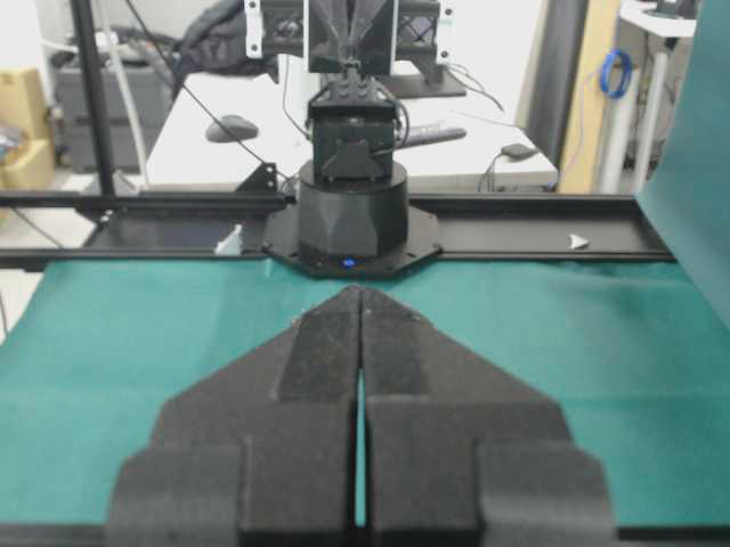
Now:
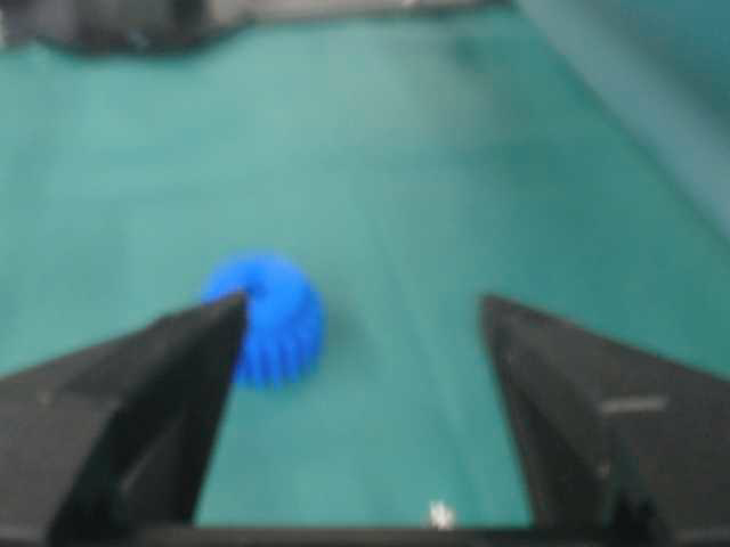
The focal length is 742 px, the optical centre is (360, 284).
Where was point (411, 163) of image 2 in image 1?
[572, 401]
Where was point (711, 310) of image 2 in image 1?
out of view
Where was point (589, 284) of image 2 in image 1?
out of view
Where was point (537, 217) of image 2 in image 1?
[689, 469]
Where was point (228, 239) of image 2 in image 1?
hidden
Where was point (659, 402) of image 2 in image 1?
on the gripper
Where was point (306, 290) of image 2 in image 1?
hidden
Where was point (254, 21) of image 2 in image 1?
[441, 254]
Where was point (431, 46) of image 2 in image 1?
[595, 293]
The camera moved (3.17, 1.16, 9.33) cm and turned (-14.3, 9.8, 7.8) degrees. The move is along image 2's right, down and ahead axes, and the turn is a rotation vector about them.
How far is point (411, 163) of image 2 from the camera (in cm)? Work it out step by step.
In image 1: (572, 401)
Lens distortion: small
Corrected for the turn = (572, 401) rotated by (14.3, -9.8, -7.8) degrees = (440, 194)
Disparity in y = 194 - 163 = 31 px
Pixels from centre = 194 - 284 = -90 px
Depth = (focal length · move down - pixels from centre · move ahead) / disparity = (742 · 1.16 - (-90) · 9.33) / 31 = (860.72 - (-839.7)) / 31 = 1700.42 / 31 = 54.9 cm
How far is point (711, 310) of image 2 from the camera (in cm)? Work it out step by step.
In image 1: out of view, so can't triangulate
Estimated depth ≈ 43.2 cm
